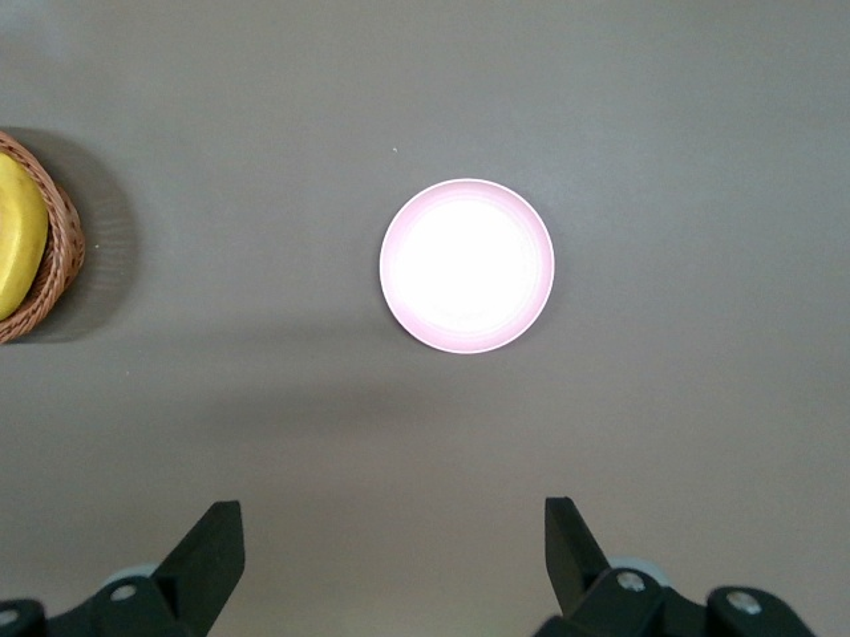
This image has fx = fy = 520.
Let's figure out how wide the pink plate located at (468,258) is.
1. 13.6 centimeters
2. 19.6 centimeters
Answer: 2.
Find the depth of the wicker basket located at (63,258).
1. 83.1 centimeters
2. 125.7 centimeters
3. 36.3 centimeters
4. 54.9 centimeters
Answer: 4.
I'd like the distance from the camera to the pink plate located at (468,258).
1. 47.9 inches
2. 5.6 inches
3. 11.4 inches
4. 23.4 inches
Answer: 4.
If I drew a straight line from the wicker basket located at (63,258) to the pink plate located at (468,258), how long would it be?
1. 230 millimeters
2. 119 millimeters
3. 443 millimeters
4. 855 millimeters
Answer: 3.
